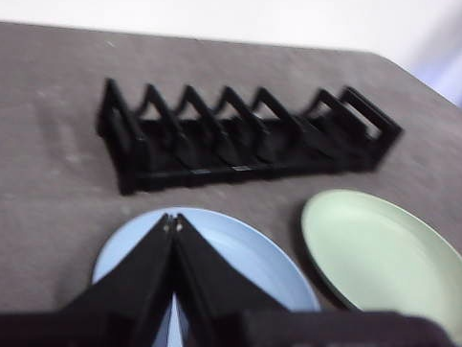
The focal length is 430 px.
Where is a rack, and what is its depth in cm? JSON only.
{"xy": [243, 138], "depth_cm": 58.0}
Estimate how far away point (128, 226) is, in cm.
39.8
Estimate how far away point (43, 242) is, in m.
0.391
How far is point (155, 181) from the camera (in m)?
0.475
